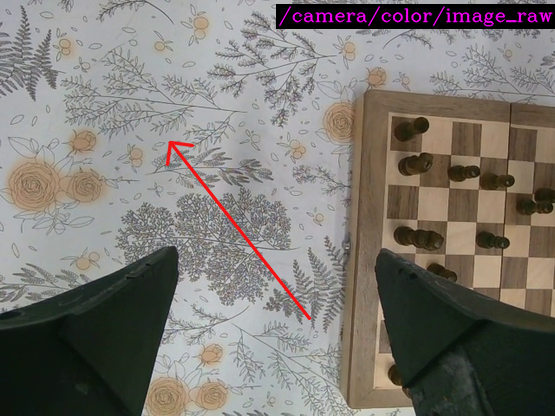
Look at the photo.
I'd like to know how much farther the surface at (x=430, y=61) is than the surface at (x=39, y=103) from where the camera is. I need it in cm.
Approximately 4.6 cm.
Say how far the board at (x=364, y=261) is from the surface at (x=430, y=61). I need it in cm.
I get 21.0 cm.
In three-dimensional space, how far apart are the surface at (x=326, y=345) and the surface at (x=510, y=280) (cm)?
The distance is about 18.8 cm.
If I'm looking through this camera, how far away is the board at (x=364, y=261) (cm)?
Looks like 30.2 cm.
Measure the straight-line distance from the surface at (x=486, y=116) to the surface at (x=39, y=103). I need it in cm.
My estimate is 40.0 cm.
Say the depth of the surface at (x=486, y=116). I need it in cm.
About 31.3 cm.
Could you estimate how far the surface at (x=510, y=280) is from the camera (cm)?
About 32.1 cm from the camera.
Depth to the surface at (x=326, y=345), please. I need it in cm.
Depth: 32.5 cm.
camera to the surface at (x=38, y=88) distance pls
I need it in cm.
That's 28.5 cm.
